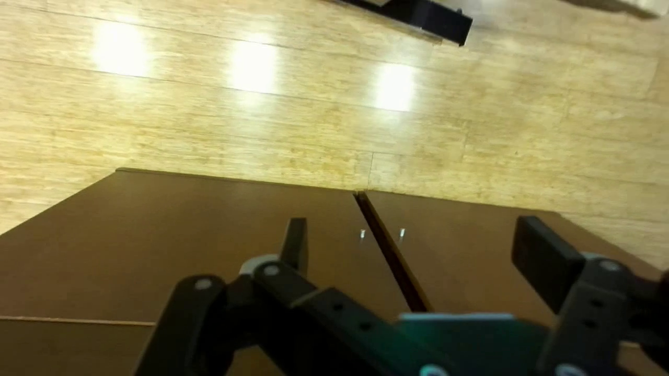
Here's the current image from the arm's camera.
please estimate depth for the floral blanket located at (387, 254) I can't tell, because I don't see any floral blanket.
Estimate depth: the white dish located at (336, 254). I can't spot any white dish.
